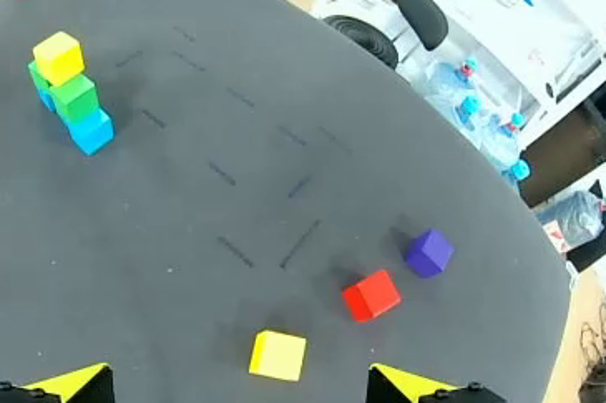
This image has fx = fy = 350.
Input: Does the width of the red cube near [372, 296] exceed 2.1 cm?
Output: Yep.
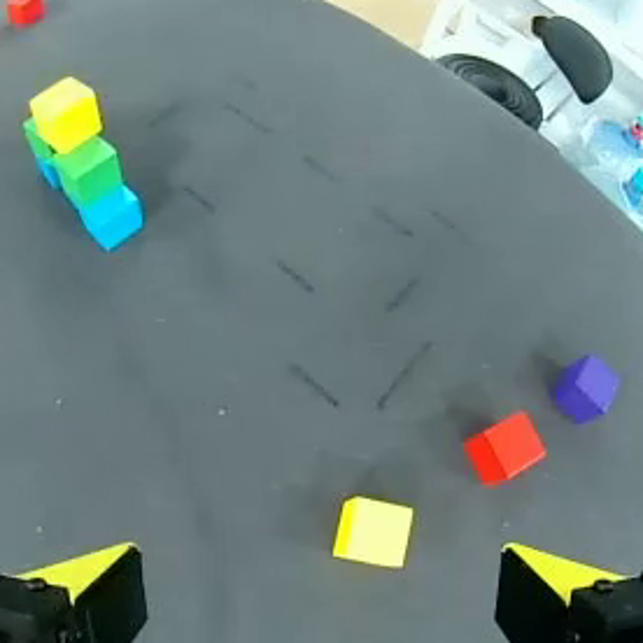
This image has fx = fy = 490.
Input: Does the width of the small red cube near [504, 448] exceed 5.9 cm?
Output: Nope.
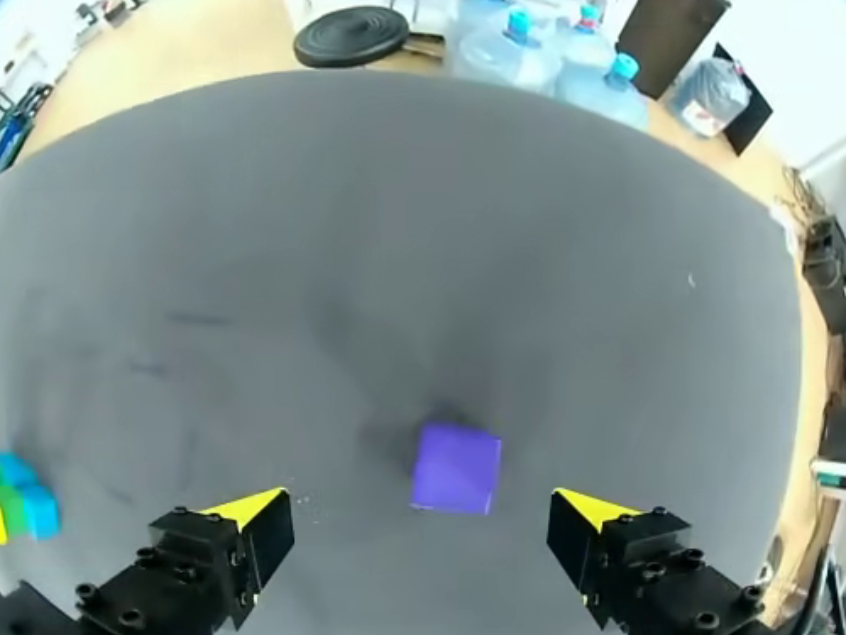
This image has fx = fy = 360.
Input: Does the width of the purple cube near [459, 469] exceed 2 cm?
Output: Yep.
